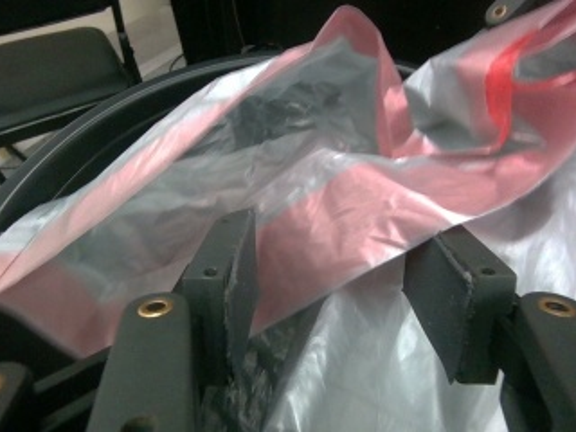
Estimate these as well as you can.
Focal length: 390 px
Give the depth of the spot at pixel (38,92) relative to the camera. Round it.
101 cm

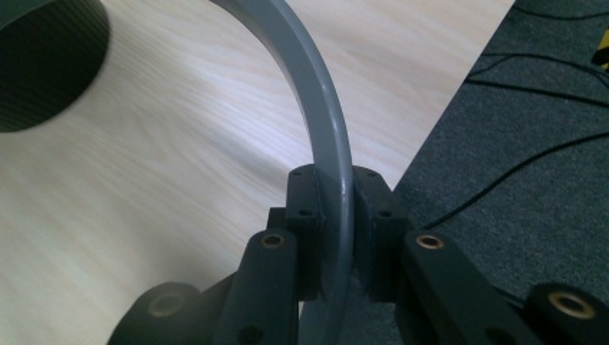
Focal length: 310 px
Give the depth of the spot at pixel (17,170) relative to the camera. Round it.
31 cm

